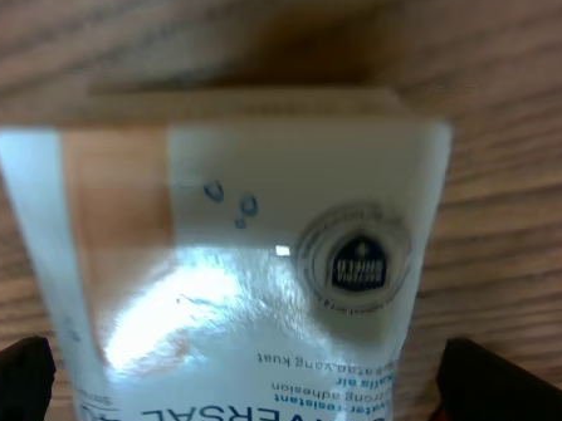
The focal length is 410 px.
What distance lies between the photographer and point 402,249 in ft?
0.24

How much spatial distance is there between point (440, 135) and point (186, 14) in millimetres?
62

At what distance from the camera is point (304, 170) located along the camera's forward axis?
68mm

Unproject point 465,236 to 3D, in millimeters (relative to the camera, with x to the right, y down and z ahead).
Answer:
(52, 8, 121)

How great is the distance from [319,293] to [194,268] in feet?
0.08

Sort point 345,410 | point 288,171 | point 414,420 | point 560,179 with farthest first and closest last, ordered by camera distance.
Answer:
point 414,420, point 560,179, point 345,410, point 288,171

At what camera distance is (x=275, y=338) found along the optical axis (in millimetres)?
81

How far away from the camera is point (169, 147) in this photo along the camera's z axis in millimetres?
67

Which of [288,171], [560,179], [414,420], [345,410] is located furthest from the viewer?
[414,420]

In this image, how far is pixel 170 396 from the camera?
0.289ft

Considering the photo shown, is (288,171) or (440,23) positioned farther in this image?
(440,23)

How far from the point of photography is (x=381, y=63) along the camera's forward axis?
9.9 cm

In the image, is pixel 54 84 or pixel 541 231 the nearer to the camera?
pixel 54 84

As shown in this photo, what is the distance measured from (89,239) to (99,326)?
0.80 inches

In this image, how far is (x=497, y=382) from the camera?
0.08m

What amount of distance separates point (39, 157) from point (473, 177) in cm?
10.4

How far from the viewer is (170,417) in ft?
0.30

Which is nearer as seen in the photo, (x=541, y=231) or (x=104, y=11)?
(x=104, y=11)

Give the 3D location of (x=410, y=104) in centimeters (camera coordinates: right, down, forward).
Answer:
(3.2, -2.6, 10.4)

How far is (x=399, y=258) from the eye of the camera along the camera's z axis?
74 millimetres

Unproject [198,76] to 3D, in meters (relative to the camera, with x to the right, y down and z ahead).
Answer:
(-0.020, -0.033, 0.097)

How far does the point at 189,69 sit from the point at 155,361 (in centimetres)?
6.7

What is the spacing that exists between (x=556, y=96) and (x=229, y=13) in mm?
82
